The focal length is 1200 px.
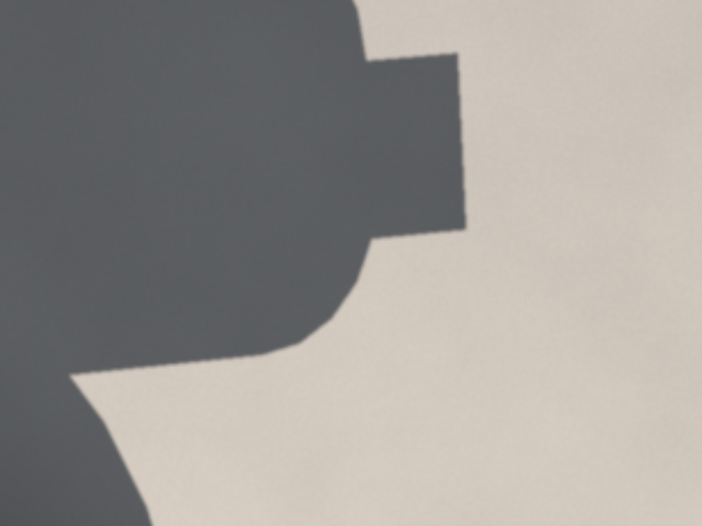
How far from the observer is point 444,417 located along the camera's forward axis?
0.718ft

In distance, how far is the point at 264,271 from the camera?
0.214 meters

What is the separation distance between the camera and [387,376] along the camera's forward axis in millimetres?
217

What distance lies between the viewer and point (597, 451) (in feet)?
0.734

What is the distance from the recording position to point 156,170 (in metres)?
0.212

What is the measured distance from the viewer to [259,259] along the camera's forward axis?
0.703 ft

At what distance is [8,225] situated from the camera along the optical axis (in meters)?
0.207

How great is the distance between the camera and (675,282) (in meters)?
0.228
